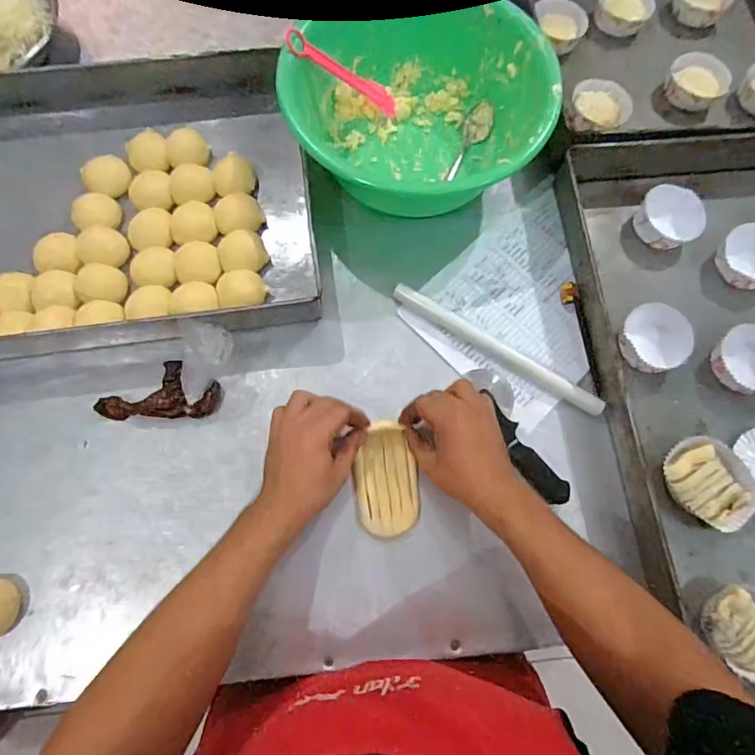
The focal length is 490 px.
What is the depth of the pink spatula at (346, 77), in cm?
61.7
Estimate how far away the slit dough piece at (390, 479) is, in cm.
52.8
